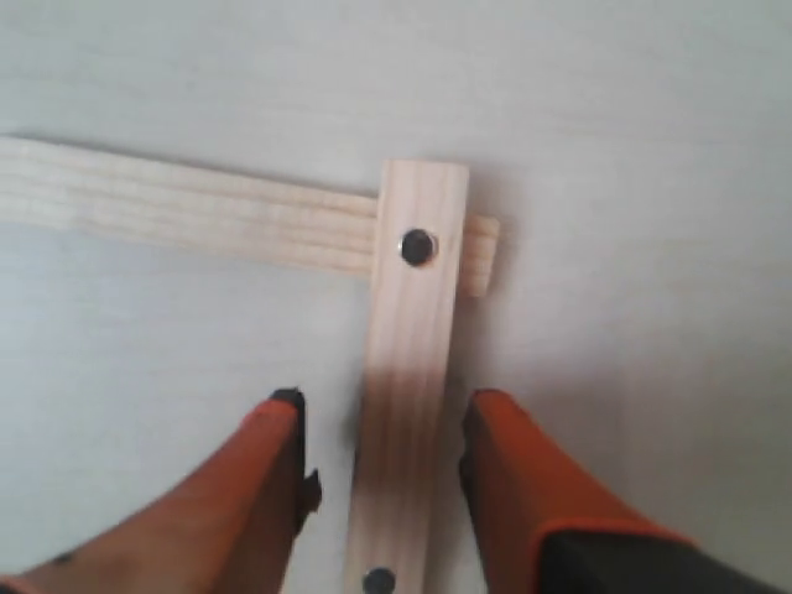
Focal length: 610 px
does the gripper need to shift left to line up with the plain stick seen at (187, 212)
Yep
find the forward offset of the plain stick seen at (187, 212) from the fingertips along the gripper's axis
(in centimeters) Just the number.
1.6
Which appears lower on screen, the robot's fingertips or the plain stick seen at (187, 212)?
The robot's fingertips
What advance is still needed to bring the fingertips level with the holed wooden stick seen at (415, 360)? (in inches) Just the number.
0.3
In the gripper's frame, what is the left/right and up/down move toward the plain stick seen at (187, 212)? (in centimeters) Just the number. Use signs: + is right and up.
(-4.0, 4.1)
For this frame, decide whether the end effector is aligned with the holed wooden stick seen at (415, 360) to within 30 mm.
Yep
